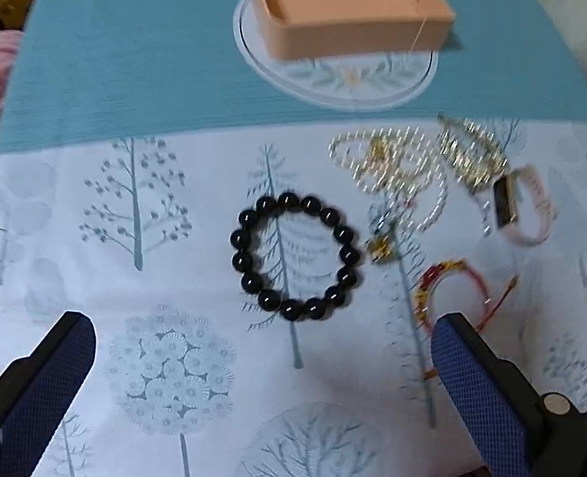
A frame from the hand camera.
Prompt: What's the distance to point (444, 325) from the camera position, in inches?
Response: 4.3 in

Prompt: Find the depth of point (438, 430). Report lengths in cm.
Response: 24.8 cm

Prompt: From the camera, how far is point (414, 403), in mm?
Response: 253 mm

